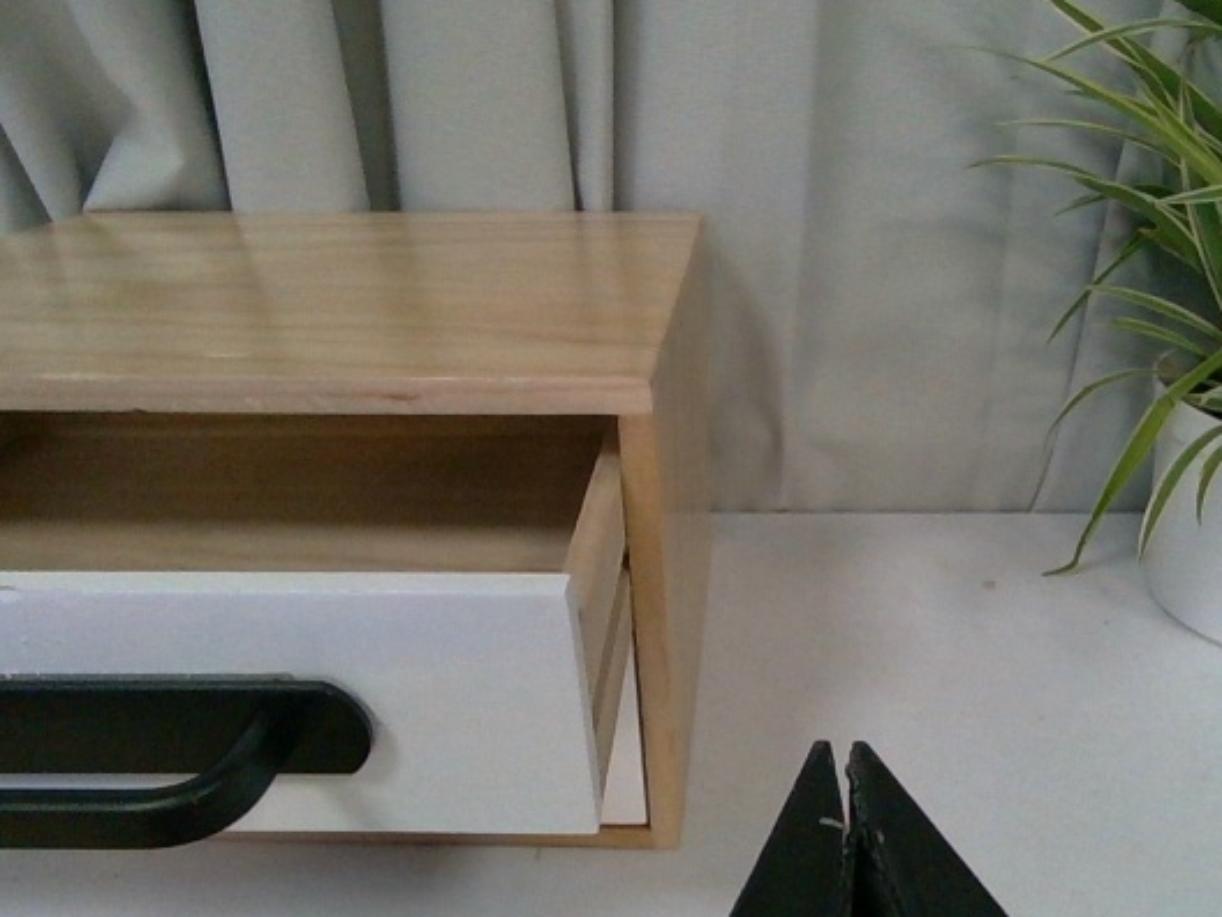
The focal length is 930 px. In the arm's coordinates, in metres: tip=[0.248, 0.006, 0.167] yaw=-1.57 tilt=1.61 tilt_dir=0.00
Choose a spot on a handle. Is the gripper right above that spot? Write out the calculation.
Handle: pixel (295, 712)
Where the gripper would land: below the picture
Error right in the picture ~ -0.114 m
Error up in the picture ~ 0.097 m
Picture right, in the arm's axes = (cos(yaw), sin(yaw)) = (cos(-1.57), sin(-1.57)) = (0.001, -1.000)
Picture up, in the arm's axes = (-sin(yaw), cos(yaw)) = (1.000, 0.001)
Move = error right * picture right + error up * picture up = -0.114 * (0.001, -1.000) + 0.097 * (1.000, 0.001) = (0.097, 0.114) m
New position = tip + move = (0.248, 0.006) + (0.097, 0.114) = (0.345, 0.120) m
Length of the move = sqrt(0.097**2 + 0.114**2) = 0.150 m
Lined up (within 0.02 m)? 0.150 >= 0.02, so no
